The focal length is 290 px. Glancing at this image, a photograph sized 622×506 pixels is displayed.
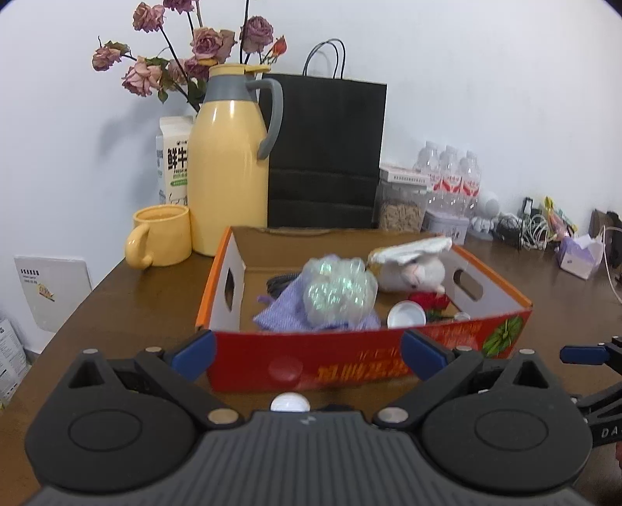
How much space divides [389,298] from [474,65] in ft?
2.286

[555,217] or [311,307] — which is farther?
[555,217]

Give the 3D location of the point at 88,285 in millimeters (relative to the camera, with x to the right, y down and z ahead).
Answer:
(-717, 83, 745)

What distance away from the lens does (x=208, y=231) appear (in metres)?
0.443

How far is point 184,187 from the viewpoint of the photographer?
49.3 centimetres

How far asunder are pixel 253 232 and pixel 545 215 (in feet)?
2.986

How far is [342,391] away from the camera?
9.14 inches

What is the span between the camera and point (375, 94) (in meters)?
0.498

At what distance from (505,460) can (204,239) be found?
1.537ft

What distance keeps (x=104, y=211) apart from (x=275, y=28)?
0.654 meters

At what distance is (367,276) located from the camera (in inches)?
8.78

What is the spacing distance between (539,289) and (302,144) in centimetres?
56.1

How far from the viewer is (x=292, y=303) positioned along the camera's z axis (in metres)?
0.252

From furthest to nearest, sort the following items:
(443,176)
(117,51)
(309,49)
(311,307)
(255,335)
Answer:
(443,176)
(309,49)
(117,51)
(311,307)
(255,335)

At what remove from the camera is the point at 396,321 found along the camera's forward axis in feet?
0.941

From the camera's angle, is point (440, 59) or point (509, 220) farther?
point (509, 220)

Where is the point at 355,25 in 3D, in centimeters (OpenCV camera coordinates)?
(11.2, -56.1, 52.1)

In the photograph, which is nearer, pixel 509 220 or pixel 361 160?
pixel 361 160

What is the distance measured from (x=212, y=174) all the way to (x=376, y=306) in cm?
30.2

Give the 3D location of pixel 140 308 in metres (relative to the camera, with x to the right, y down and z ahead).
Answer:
(-0.207, 0.060, 0.312)

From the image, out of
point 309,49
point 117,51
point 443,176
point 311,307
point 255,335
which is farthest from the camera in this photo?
point 443,176

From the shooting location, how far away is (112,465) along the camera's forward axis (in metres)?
0.036

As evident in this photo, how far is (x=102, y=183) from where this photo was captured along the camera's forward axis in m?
0.629
